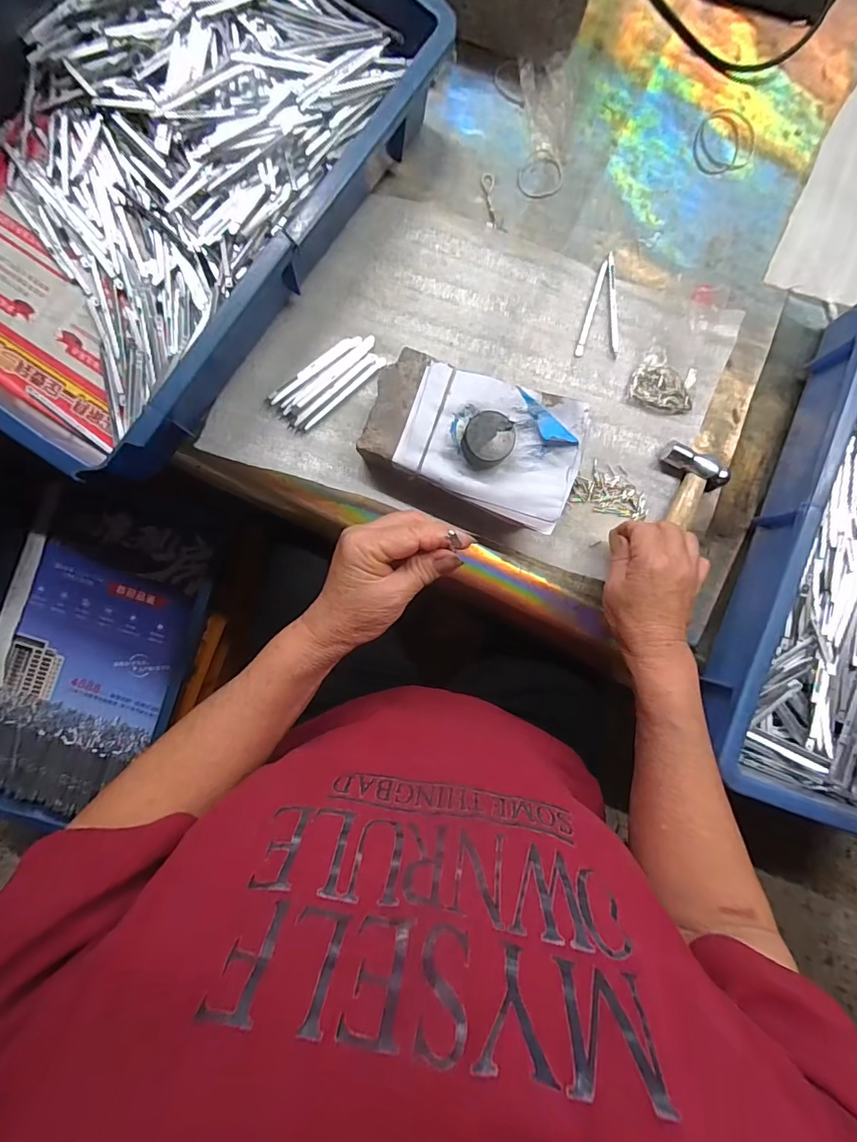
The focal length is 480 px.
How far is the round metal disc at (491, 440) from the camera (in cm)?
36.4
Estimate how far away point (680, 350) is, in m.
0.395
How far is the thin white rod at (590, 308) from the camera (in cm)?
42.6
